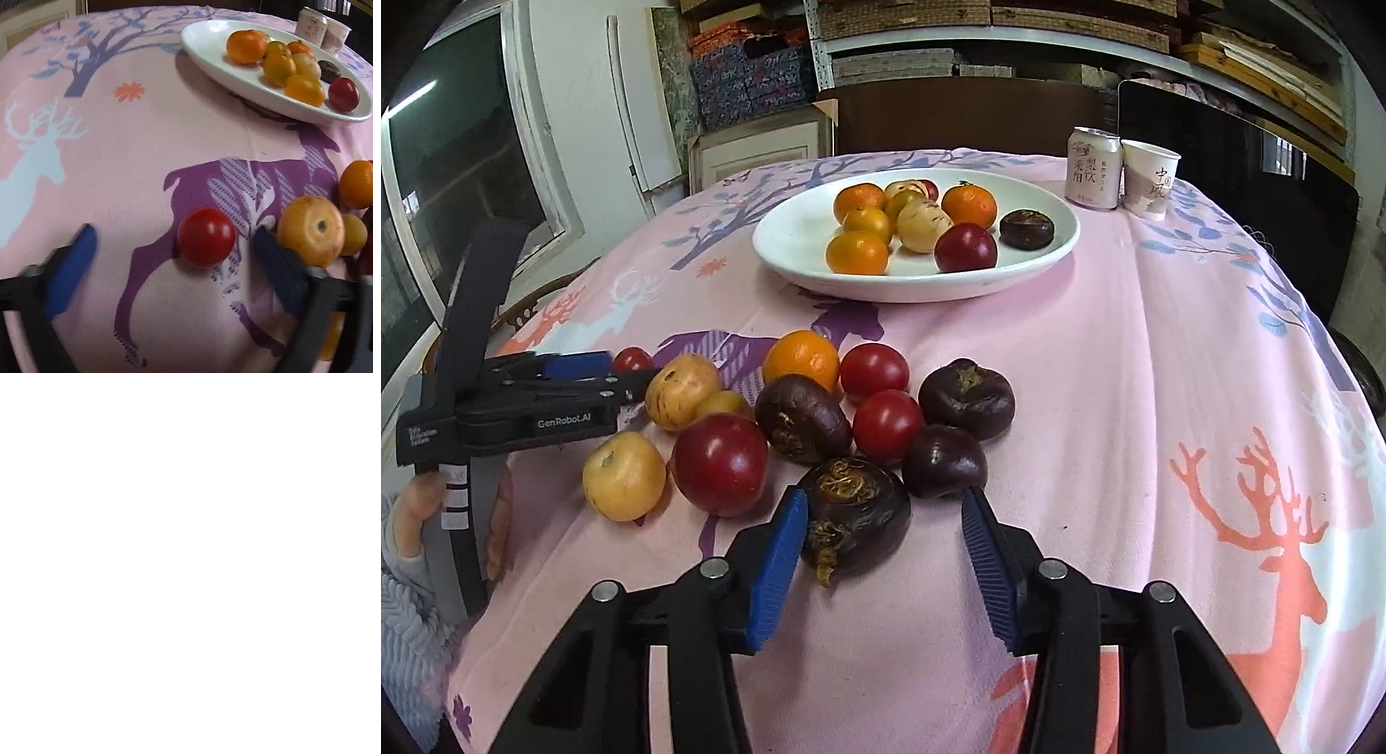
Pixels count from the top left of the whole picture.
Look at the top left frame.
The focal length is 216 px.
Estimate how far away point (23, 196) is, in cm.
12.5
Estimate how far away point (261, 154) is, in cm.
15.5
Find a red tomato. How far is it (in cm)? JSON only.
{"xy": [206, 238], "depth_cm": 9.3}
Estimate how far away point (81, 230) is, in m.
0.098
